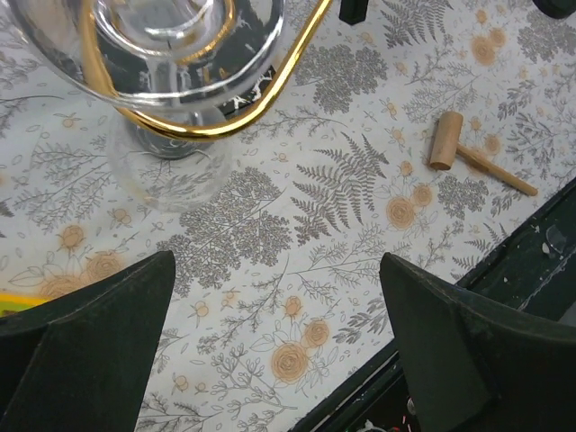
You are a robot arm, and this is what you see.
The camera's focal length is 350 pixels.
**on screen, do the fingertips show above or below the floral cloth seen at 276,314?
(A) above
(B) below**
(A)

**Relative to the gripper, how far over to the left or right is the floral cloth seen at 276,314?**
Left: 0.3 cm.

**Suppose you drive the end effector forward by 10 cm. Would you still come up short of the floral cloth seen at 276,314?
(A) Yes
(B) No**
(B)

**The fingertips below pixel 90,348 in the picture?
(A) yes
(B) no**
(B)

